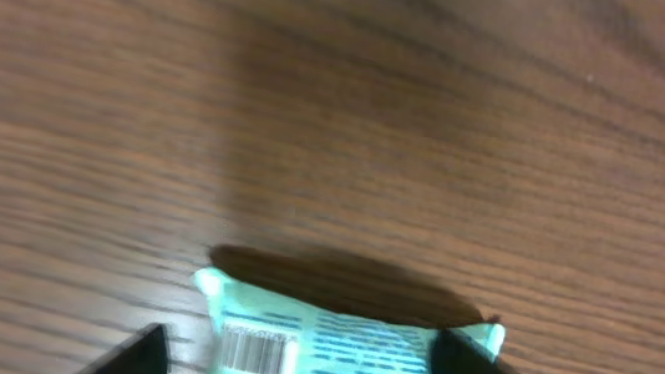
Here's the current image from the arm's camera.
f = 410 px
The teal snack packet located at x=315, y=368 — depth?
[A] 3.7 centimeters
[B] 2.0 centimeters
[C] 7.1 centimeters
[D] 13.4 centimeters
D
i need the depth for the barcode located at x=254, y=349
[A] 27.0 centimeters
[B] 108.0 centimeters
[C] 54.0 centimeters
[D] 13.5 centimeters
D
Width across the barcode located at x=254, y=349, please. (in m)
0.014 meters
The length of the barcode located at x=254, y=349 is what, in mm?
22 millimeters
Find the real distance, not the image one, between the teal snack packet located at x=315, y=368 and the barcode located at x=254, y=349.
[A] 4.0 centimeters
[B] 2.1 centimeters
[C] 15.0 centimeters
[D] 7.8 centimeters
B
